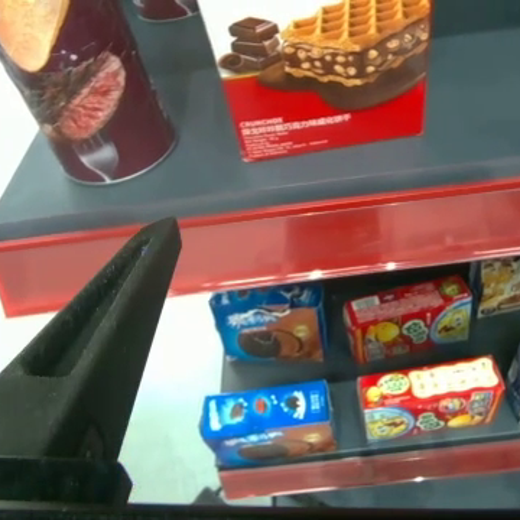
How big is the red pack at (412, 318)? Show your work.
Physical size ≈ 15.2 cm
Opposite edges: (348, 332), (471, 306)
Apparent size = √((471 − 348)² + (332 − 306)²) = 126 px
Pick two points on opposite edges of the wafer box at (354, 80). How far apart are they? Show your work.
Physical size ≈ 9.6 cm
Opposite edges: (223, 80), (425, 80)
Apparent size = 425 − 223 = 202 px
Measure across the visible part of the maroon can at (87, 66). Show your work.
Physical size ≈ 5.8 cm
Opposite edges: (28, 102), (133, 39)
Apparent size = √((133 − 28)² + (102 − 39)²) = 122 px
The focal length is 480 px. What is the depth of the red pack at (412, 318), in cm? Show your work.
Distance from the camera = focal length × physical size / apparent size = 480 × 15.2 / 126 = 57.9 cm
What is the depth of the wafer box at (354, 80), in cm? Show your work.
Distance from the camera = focal length × physical size / apparent size = 480 × 9.6 / 202 = 22.8 cm
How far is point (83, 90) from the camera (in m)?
0.217
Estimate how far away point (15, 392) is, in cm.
7.4
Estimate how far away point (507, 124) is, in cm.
24.5
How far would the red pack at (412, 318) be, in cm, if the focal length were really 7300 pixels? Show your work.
Distance from the camera = focal length × physical size / apparent size = 7300 × 15.2 / 126 = 880.6 cm
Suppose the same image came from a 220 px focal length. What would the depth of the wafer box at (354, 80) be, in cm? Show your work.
Distance from the camera = focal length × physical size / apparent size = 220 × 9.6 / 202 = 10.5 cm
